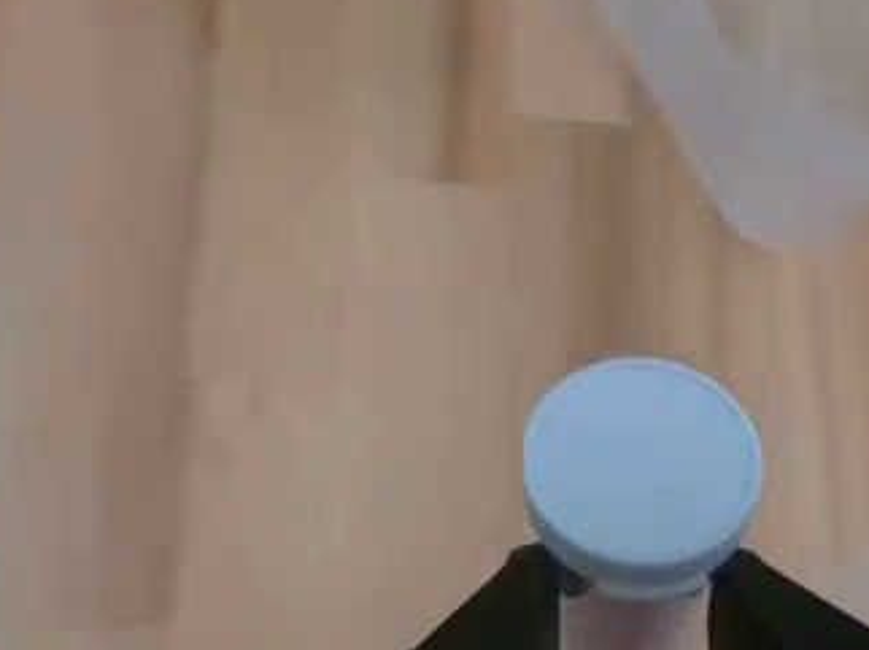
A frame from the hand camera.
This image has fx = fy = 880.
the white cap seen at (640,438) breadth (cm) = 2.5
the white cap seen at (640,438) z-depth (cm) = 9.3
